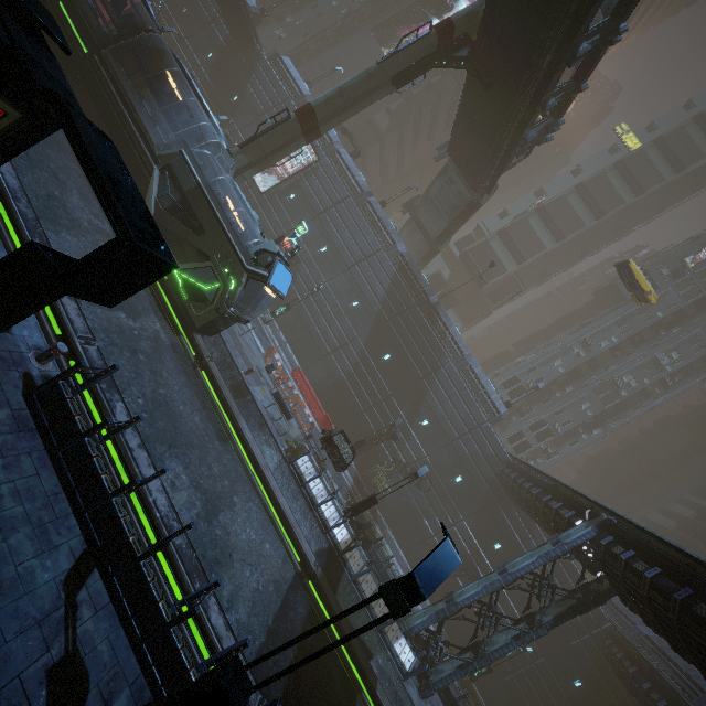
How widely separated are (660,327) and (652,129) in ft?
98.3

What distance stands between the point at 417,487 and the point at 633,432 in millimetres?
70626

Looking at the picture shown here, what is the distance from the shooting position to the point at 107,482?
20.8 ft

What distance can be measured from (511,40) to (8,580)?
1039 inches

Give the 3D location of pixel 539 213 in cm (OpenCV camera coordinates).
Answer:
(2547, -1901, 4809)

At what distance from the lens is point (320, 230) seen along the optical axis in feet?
109

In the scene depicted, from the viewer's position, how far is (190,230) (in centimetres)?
1552

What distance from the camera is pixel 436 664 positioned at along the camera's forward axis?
1775 centimetres

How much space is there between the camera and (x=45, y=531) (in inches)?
225

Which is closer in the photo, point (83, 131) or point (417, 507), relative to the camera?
point (83, 131)

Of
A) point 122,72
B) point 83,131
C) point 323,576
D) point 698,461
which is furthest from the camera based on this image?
point 698,461

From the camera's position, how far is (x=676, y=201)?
49344 mm

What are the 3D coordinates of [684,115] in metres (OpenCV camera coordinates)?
(47.22, -33.86, 50.28)

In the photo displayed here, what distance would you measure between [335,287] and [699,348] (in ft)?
147

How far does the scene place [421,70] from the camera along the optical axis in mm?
20562

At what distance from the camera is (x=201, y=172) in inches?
656

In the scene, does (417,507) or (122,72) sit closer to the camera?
(122,72)

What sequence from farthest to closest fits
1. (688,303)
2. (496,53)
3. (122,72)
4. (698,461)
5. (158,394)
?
(698,461), (688,303), (496,53), (122,72), (158,394)

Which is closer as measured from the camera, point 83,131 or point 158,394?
point 83,131

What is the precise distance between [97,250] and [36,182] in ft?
36.3

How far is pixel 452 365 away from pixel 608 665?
2650 cm

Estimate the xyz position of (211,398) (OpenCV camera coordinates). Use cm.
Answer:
(-620, 200, 1545)

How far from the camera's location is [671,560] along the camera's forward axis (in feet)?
41.6
